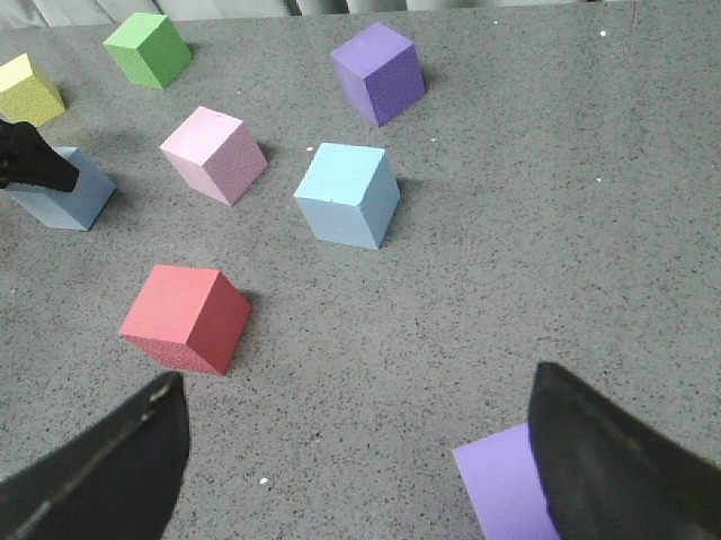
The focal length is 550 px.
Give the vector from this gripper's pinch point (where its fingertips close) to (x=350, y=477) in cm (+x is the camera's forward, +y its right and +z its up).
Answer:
(25.2, -0.7, -11.4)

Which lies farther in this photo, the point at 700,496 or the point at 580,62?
the point at 580,62

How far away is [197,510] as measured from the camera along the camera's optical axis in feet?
1.259

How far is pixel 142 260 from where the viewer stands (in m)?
0.533

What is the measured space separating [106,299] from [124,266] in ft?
0.123

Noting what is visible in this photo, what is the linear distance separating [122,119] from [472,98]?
1.370 ft

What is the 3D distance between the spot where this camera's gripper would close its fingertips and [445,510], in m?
0.263

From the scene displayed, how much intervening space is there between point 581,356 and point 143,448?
0.337 m

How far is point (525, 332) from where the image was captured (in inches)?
15.43

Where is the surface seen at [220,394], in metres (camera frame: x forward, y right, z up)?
(0.429, -0.105, -0.106)

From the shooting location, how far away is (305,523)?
14.19 inches

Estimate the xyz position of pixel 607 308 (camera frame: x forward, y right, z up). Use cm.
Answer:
(38.6, 17.3, -3.6)

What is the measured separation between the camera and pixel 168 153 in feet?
1.706

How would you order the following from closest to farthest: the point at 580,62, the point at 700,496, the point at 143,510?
the point at 700,496 < the point at 143,510 < the point at 580,62

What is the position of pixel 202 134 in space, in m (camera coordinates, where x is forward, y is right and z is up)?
(0.518, -0.144, 0.114)

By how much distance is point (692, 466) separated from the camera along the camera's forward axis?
77 mm

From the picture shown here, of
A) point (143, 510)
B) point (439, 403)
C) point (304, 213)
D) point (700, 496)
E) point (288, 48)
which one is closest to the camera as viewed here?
point (700, 496)

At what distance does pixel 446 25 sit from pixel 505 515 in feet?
1.662

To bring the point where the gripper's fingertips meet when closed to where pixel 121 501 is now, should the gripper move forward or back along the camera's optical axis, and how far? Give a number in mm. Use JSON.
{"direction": "back", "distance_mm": 31}

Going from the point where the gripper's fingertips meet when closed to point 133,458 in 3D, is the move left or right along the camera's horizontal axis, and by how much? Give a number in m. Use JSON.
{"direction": "left", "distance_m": 0.039}

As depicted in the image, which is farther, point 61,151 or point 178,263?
point 61,151

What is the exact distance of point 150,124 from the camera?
654 mm

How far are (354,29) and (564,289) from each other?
1.349 ft

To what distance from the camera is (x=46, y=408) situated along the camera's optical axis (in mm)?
465

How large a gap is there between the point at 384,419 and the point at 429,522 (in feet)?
0.233

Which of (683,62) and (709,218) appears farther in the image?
(683,62)

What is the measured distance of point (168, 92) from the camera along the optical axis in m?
0.679
